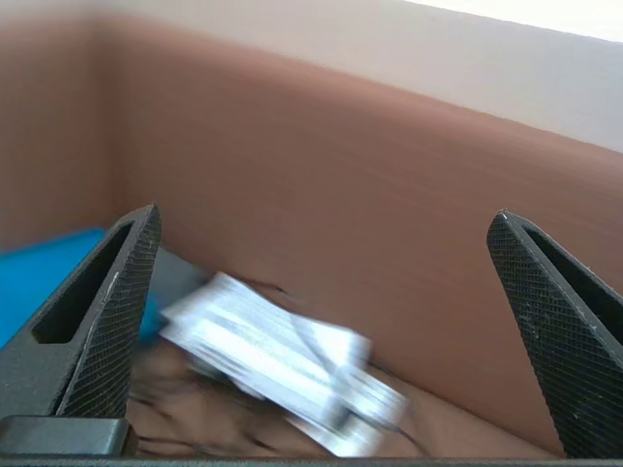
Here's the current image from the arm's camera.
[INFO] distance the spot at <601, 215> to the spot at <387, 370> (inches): 15.8
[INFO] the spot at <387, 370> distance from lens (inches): 27.9
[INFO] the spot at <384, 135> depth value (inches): 20.1
